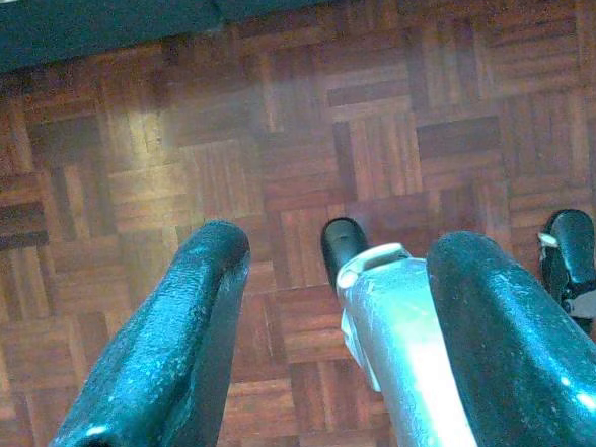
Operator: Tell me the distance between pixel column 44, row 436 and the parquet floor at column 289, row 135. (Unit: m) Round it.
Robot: approx. 0.70 m
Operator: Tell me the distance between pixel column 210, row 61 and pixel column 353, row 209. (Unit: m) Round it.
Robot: approx. 0.33 m
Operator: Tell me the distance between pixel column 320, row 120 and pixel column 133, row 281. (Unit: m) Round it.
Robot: approx. 0.42 m
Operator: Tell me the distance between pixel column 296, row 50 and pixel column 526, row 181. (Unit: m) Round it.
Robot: approx. 0.42 m
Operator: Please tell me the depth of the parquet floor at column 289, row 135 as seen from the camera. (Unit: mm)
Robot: approx. 662 mm
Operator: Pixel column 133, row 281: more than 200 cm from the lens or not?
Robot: no
